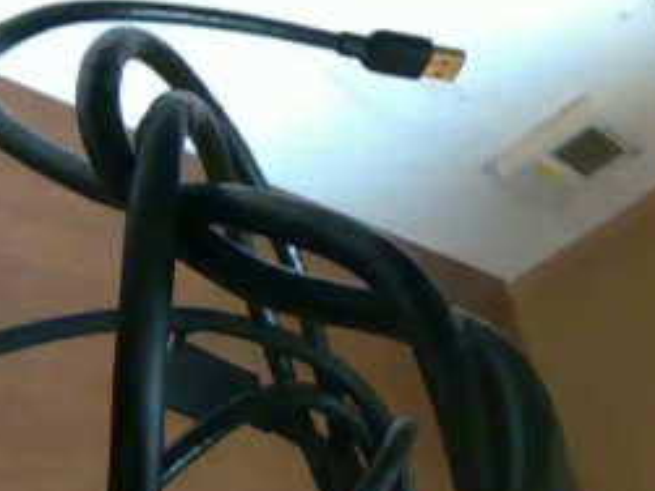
| distance camera to the spot at (340,74) (m) | 0.715 |
| the spot at (395,108) camera depth (m) | 0.761 |
| further back: the spot at (575,380) or the spot at (520,3) | spot at (575,380) |
| est. distance the spot at (575,380) to the spot at (541,340) (m) | 0.072 |
